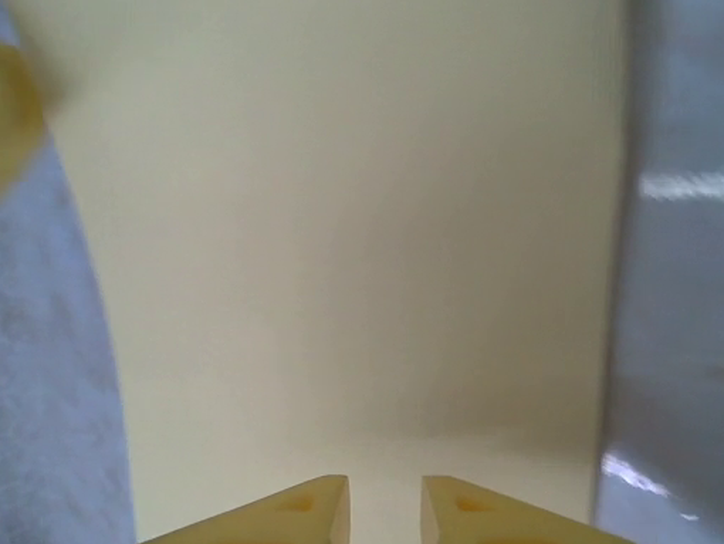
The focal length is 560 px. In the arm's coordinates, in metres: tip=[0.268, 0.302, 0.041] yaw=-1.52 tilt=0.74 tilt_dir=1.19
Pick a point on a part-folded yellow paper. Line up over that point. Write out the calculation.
Part-folded yellow paper: at (344, 155)
Where the gripper would land: (485, 436)
Error right in the picture ≈ -0.038 m
Error up in the picture ≈ 0.060 m
Picture right, in the arm's axes = (cos(yaw), sin(yaw)) = (cos(-1.52), sin(-1.52)) = (0.051, -0.999)
Picture up, in the arm's axes = (-sin(yaw), cos(yaw)) = (0.999, 0.051)
Move = error right × picture right + error up × picture up = -0.038 × (0.051, -0.999) + 0.060 × (0.999, 0.051) = (0.058, 0.041) m
Target = tip + move = (0.268, 0.302) + (0.058, 0.041) = (0.326, 0.343) m
Length of the move = √(0.058² + 0.041²) = 0.071 m
Lined up before moving (within 0.02 m)? 0.071 ≥ 0.02, so no
